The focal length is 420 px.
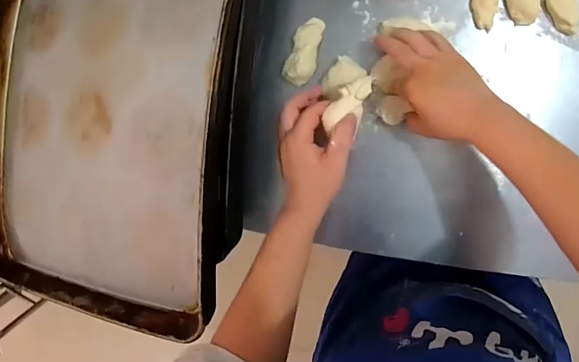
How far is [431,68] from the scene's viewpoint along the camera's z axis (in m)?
0.41

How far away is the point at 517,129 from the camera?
1.183ft

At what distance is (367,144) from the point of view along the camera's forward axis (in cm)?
54.9

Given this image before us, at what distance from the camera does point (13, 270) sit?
559 millimetres

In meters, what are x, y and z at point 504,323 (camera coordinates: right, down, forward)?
(0.249, 0.174, 0.433)

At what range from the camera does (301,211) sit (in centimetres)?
43.8

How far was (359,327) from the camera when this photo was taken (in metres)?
0.51

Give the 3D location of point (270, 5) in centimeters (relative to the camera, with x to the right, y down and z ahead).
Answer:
(-3.6, -24.5, 55.9)

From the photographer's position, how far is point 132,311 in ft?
1.67

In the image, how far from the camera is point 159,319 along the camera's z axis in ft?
1.61

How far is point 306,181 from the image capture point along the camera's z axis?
0.43 metres

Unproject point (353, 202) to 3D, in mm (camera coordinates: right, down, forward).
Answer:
(89, 29, 578)
